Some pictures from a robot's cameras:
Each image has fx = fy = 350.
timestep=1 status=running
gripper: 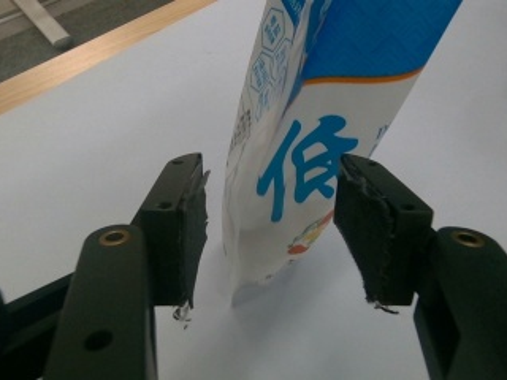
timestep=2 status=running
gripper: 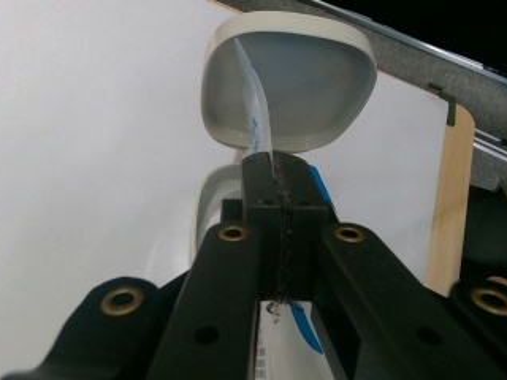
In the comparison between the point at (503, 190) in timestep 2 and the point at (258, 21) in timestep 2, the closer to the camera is the point at (258, 21) in timestep 2.
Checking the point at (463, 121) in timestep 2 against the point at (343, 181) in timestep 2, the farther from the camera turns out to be the point at (463, 121) in timestep 2.
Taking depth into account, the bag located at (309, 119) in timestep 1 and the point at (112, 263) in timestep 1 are 7.8 cm apart.
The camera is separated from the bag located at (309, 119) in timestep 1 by 11.7 cm.
